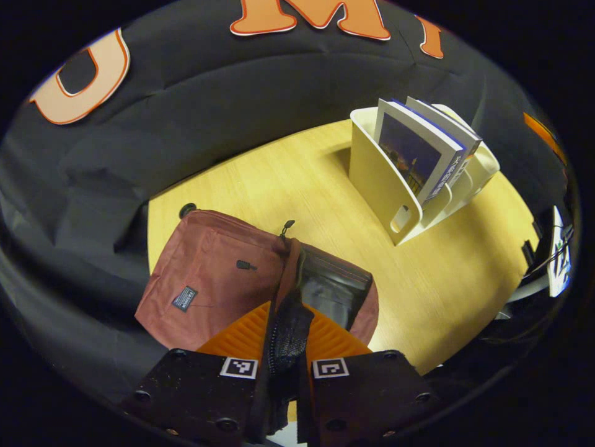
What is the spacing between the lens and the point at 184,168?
456 millimetres

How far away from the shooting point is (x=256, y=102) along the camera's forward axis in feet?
1.149

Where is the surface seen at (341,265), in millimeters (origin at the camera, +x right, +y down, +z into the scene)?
(70, 73, 297)

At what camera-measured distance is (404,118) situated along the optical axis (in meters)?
0.235

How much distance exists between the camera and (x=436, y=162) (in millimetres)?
225

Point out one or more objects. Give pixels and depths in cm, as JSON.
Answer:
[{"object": "maroon schoolbag", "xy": [206, 279], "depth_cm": 29.4}]

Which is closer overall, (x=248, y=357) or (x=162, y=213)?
(x=248, y=357)

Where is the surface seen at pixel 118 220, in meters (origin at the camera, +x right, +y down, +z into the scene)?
(-0.525, -0.014, 0.411)

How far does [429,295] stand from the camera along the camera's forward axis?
1.052 ft

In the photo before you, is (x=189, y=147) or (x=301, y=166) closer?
(x=189, y=147)

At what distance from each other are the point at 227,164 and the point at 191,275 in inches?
15.24

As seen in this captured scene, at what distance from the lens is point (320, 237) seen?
40.1cm

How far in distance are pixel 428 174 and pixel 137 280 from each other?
0.845 m

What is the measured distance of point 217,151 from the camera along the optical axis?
462 mm

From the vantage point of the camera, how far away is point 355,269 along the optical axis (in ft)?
0.961

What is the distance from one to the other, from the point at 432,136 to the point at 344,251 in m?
0.285

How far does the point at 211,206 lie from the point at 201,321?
0.316 m

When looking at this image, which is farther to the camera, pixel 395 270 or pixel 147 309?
pixel 395 270
